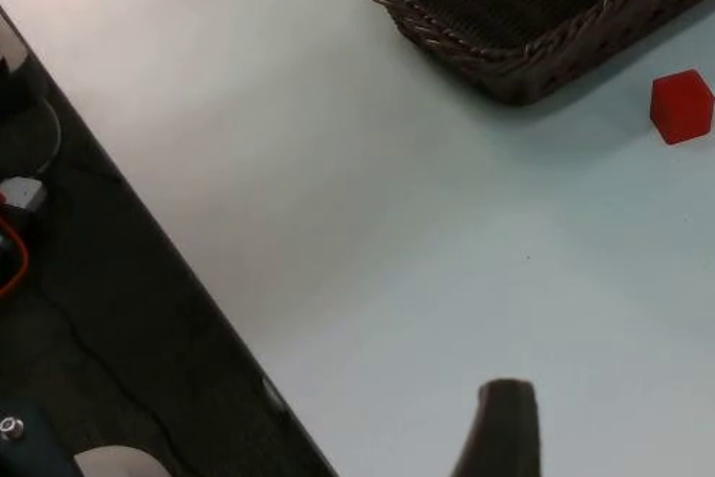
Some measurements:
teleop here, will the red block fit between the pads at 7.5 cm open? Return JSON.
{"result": true}
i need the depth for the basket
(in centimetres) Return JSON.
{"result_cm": 53.0}
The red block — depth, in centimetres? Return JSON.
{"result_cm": 51.7}
